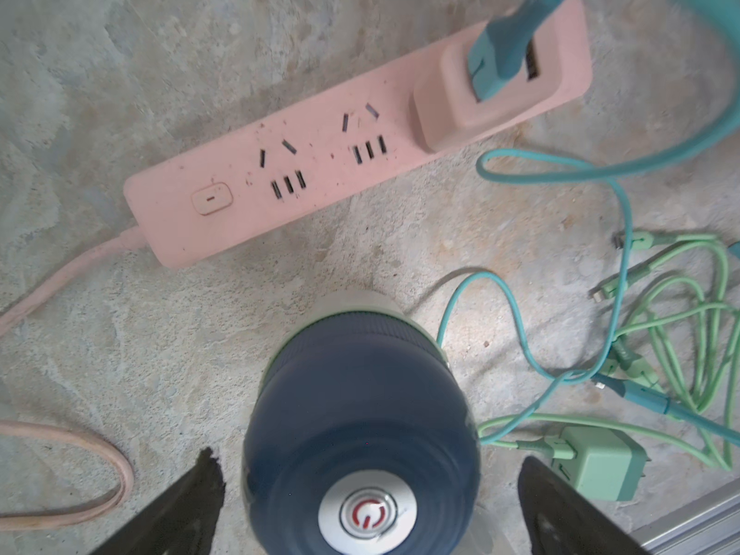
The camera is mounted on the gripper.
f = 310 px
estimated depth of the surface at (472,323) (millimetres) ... 200
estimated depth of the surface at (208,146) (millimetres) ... 141
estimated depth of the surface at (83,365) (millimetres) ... 182
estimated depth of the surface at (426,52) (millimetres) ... 141
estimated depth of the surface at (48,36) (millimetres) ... 151
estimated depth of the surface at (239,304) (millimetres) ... 184
